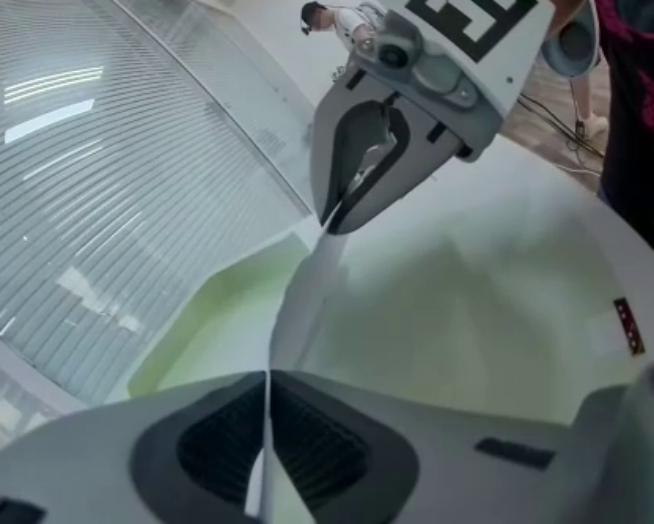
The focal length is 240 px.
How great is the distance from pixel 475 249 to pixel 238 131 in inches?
36.50

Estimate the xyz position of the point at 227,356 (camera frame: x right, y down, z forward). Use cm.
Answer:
(-11.7, 11.7, 26.0)

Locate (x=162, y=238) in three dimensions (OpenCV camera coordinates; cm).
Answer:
(-35.0, -5.3, 43.1)

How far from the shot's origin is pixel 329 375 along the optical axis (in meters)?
0.17

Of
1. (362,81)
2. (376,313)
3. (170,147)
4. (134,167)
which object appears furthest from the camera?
(170,147)

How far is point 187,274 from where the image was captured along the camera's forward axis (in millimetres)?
463

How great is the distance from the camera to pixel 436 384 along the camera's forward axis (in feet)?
0.43

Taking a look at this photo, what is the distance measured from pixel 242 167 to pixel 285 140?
1.638 ft

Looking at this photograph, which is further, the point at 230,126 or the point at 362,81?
the point at 230,126

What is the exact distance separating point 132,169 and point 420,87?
57.2 cm

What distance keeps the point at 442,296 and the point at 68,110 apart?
732 mm

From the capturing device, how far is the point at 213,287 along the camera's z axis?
37.3cm

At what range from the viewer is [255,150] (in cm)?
86.5

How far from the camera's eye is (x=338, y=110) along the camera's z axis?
0.15 m

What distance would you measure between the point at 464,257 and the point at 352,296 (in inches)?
4.00

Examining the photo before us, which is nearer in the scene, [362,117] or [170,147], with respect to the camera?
[362,117]

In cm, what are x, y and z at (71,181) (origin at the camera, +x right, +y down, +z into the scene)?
(-46.6, -16.0, 27.0)

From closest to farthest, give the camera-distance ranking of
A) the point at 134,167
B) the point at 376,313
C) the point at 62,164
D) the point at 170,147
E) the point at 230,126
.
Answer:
the point at 376,313 → the point at 62,164 → the point at 134,167 → the point at 170,147 → the point at 230,126

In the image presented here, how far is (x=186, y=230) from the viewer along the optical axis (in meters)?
0.49

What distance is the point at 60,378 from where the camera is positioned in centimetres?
18.7

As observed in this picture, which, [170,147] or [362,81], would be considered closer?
[362,81]

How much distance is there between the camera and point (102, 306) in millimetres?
285

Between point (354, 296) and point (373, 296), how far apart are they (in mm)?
20
